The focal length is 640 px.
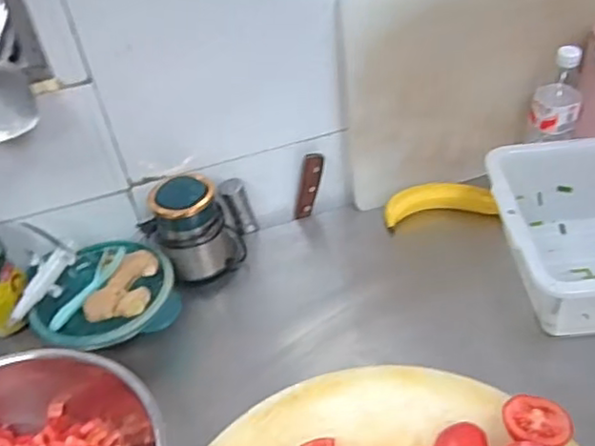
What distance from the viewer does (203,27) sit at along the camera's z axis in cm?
80.5

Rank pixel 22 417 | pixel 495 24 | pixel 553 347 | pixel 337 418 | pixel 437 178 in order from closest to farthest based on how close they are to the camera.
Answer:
pixel 337 418 → pixel 22 417 → pixel 553 347 → pixel 495 24 → pixel 437 178

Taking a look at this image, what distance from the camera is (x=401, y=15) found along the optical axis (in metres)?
0.87

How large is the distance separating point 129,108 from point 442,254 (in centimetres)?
48.3

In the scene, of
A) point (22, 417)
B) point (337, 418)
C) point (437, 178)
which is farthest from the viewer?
point (437, 178)

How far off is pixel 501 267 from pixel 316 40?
1.337ft

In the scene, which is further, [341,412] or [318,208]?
[318,208]

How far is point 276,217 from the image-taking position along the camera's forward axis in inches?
39.51

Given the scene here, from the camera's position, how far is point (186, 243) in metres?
0.89

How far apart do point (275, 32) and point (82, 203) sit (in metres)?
0.35

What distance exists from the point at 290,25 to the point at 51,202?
400 millimetres

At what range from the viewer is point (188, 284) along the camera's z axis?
0.93 m

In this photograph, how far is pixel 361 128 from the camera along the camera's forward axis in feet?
3.07

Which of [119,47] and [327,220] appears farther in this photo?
[327,220]

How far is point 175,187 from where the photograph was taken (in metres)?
0.89

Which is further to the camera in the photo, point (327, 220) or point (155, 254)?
point (327, 220)

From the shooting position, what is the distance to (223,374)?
0.80 metres

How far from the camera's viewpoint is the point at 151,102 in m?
0.84

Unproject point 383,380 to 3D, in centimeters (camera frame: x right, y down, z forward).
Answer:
(9.6, 17.5, 70.2)

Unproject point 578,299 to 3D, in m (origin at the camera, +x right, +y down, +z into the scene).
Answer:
(0.327, 0.089, 0.726)

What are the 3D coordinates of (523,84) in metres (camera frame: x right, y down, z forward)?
(0.345, -0.212, 0.965)

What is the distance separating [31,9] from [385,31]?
0.44 metres

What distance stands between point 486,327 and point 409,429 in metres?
0.28
